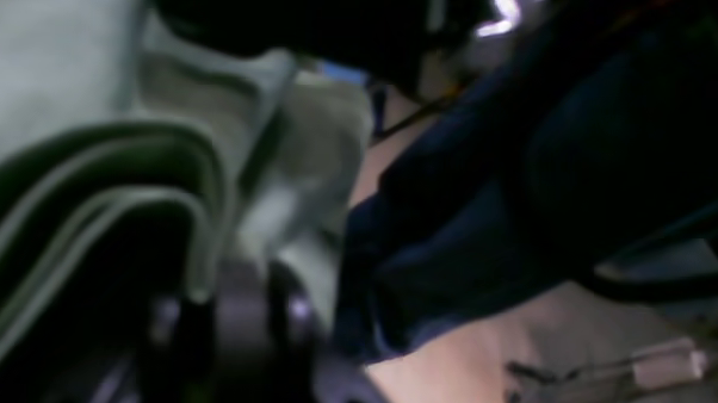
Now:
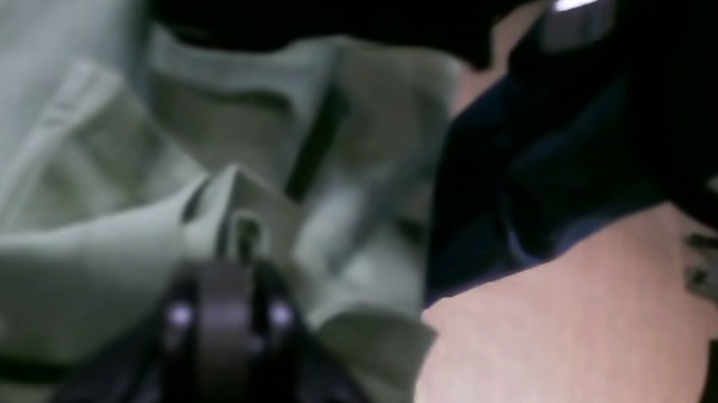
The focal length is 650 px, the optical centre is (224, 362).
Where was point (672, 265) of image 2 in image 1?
[494, 385]
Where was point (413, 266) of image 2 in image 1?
[330, 264]
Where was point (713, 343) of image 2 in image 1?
out of view
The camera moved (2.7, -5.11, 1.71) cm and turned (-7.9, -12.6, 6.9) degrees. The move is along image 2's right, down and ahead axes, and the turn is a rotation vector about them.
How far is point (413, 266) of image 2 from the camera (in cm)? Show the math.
In image 1: (330, 264)
Lens distortion: small
With the camera's turn undone = (330, 264) rotated by (7.9, 12.6, -6.9) degrees = (471, 138)
Disparity in y = 138 - 266 = -128 px
Pixels from centre = 138 - 362 = -224 px
Depth = (focal length * move down - pixels from centre * move ahead) / disparity = (650 * (-5.11) - (-224) * 1.71) / (-128) = (-3321.5 - (-383.04)) / (-128) = -2938.46 / (-128) = 23.0 cm
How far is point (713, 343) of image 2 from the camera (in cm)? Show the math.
In image 1: out of view, so can't triangulate
Depth by eye ~ 162.1 cm
